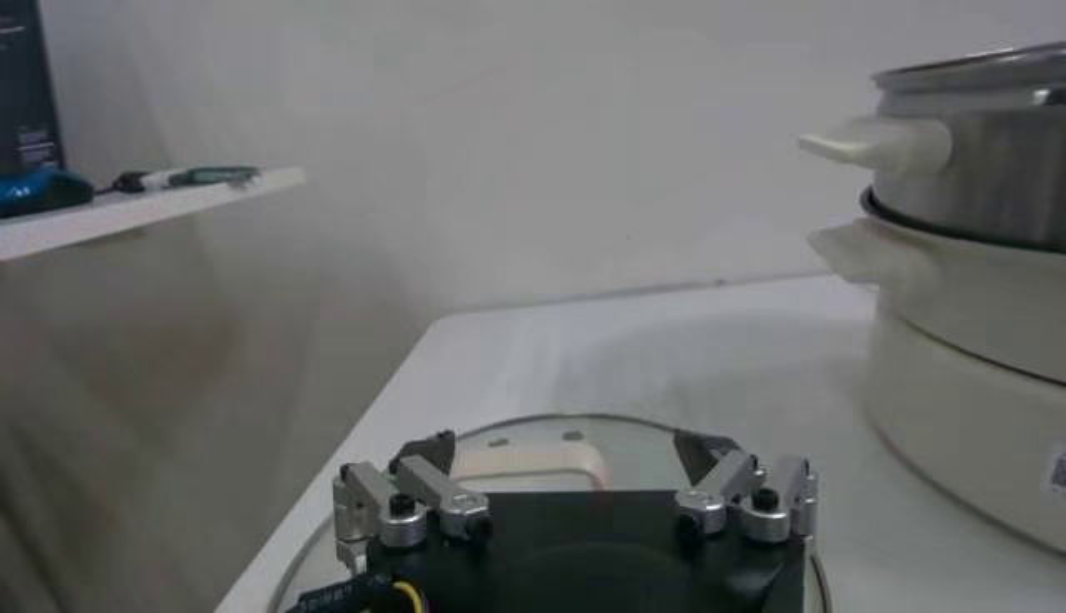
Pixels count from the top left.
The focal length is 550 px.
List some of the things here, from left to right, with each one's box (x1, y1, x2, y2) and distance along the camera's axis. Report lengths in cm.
- blue computer mouse: [0, 168, 95, 218]; 40.5 cm
- stainless steel steamer pot: [800, 42, 1066, 252]; 22.9 cm
- white electric cooking pot: [809, 218, 1066, 381]; 23.3 cm
- white electric cooking pot: [864, 308, 1066, 551]; 25.2 cm

